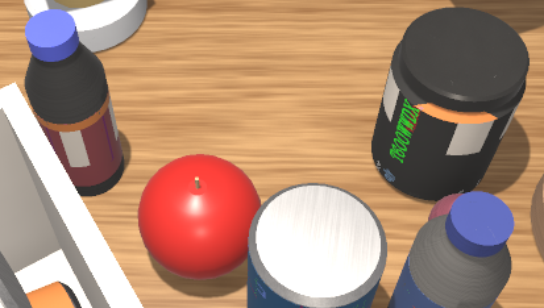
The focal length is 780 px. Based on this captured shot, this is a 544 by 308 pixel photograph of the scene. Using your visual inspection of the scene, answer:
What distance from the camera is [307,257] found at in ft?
1.38

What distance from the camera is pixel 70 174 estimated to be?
533mm

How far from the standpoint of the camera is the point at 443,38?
49.2 cm

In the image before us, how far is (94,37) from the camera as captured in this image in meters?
0.61

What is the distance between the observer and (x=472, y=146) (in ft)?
1.66

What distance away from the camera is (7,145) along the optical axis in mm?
417

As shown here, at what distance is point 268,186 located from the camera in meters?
0.57
